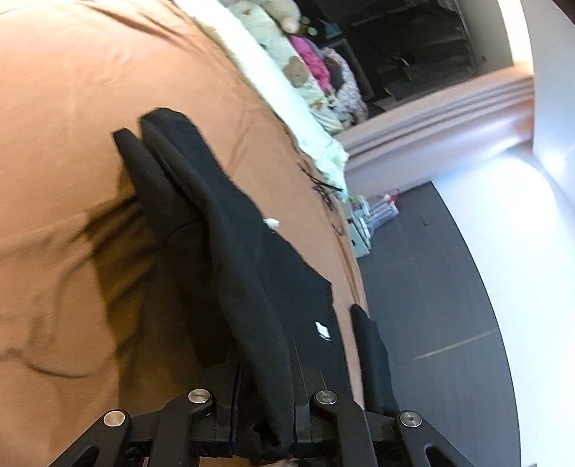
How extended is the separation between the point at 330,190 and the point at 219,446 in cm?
109.9

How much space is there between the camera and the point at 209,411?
0.213 feet

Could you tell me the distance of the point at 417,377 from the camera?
4.519 feet

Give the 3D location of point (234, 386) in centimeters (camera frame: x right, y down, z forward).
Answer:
(-1.6, 4.8, 7.7)

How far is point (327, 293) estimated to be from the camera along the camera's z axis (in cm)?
56.6

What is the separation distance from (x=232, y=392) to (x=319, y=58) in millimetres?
1940

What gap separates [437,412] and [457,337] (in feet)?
1.528

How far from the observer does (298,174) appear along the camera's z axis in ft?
2.865

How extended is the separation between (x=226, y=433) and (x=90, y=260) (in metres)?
0.177

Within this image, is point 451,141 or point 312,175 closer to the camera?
point 312,175

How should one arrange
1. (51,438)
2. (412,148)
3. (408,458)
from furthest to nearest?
(412,148)
(51,438)
(408,458)

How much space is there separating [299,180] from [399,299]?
1280mm

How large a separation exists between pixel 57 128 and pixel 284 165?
2.067 feet

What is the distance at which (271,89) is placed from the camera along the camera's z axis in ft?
3.134

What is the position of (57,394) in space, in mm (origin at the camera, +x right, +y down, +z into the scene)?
(-141, 96, 104)

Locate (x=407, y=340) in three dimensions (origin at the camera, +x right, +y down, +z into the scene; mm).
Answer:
(777, 645, 1547)

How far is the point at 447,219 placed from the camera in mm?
1842

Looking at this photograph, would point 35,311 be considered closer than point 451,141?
Yes

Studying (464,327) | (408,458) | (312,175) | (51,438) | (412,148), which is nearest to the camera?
(408,458)

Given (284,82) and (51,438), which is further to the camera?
(284,82)

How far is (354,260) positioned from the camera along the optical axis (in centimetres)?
111.6

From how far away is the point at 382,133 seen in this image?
5.468 feet

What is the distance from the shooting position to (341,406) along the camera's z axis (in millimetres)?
65
